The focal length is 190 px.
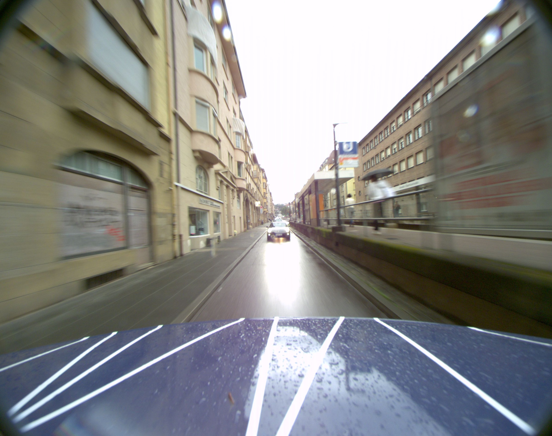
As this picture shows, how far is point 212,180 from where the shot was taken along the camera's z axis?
12.9 metres

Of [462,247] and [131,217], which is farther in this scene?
[131,217]

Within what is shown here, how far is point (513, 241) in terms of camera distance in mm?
1810

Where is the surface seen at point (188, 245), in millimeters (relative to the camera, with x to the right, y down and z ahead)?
(-4179, 1201, 9123)

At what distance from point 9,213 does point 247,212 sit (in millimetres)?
26117

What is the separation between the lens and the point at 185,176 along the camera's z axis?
9.09 m

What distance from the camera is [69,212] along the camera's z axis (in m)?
4.19

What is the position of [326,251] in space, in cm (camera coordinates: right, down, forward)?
(218, 137, 858)

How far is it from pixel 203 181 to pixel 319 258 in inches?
343

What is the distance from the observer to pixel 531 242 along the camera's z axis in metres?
1.68

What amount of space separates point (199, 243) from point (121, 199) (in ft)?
17.0

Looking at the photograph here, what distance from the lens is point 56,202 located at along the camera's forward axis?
3960mm

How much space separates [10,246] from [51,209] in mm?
914

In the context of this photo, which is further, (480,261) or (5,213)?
(5,213)

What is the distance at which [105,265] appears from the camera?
475 cm

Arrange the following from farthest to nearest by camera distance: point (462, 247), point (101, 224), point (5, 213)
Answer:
point (101, 224) → point (5, 213) → point (462, 247)

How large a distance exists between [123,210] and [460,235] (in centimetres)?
737

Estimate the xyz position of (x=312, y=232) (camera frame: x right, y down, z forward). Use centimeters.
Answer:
(208, 72, 1149)

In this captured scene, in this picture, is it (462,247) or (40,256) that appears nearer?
(462,247)

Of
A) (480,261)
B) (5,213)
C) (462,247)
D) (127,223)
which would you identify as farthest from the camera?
(127,223)

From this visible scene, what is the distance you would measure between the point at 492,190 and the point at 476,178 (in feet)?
0.75

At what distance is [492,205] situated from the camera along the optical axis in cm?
197

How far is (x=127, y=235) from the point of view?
581cm
